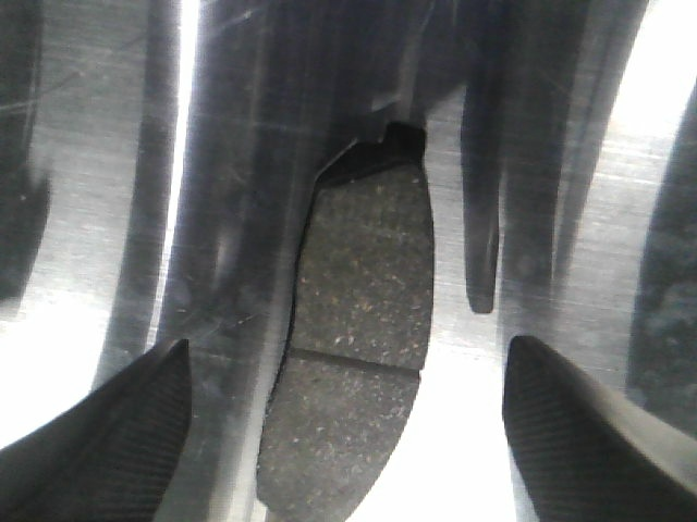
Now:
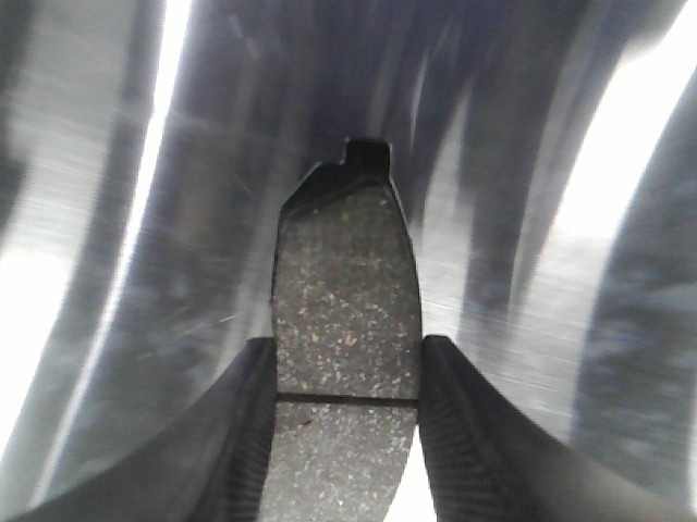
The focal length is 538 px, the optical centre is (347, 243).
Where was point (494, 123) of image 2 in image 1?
[516, 70]
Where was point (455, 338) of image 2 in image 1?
[493, 322]
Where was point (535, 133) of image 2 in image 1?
[565, 76]
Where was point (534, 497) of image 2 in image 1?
on the gripper
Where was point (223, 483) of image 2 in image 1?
on the gripper
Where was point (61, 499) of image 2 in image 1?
on the gripper
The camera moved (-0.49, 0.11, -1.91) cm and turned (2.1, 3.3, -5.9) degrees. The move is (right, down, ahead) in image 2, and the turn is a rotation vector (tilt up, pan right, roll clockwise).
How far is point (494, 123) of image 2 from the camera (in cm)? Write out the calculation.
Match in image 1: (516, 70)
Lens distortion: small
Corrected for the turn = (516, 70) rotated by (-2.1, -3.3, 5.9) degrees = (496, 110)
Parallax in y = 110 - 123 = -13 px
Pixels from centre = 110 - 243 = -133 px
Depth = (focal length × move down - pixels from centre × move ahead) / parallax = (538 × 0.11 - (-133) × (-1.91)) / (-13) = (59.18 - 254.03) / (-13) = -194.85 / (-13) = 15.0 cm
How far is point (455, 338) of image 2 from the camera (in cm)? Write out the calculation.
Match in image 1: (493, 322)
Lens distortion: small
Corrected for the turn = (493, 322) rotated by (-2.1, -3.3, 5.9) degrees = (451, 354)
Parallax in y = 354 - 338 = 16 px
Pixels from centre = 354 - 243 = 111 px
Depth = (focal length × move down - pixels from centre × move ahead) / parallax = (538 × 0.11 - 111 × (-1.91)) / 16 = (59.18 - (-212.01)) / 16 = 271.19 / 16 = 16.9 cm
